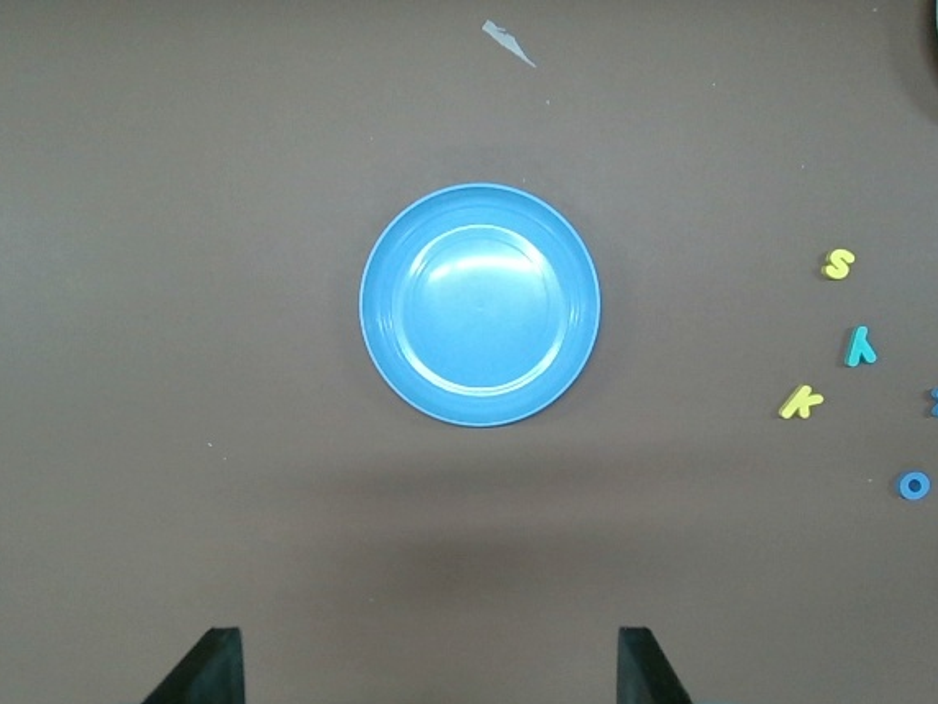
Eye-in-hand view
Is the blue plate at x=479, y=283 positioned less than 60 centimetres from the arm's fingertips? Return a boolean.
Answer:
True
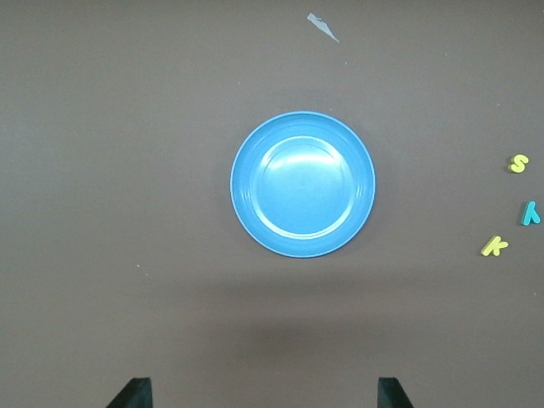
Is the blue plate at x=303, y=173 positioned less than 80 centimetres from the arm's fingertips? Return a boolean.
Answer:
True
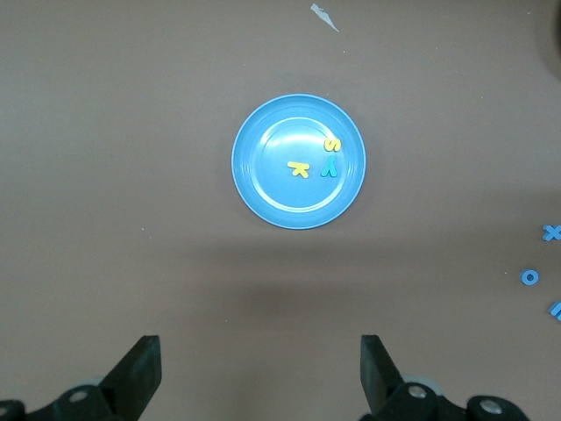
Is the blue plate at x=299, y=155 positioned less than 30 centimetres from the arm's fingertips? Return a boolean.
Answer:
False
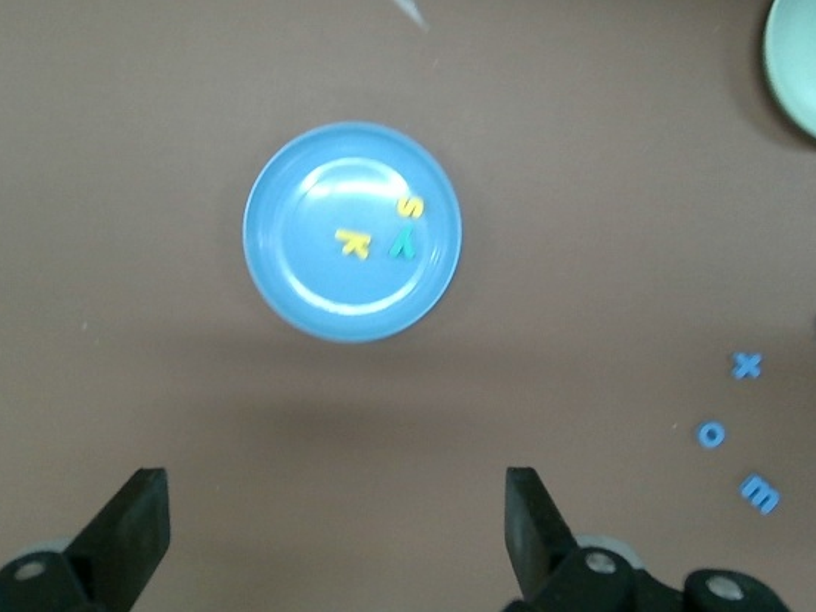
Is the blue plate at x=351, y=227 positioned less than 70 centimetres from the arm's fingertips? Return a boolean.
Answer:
True
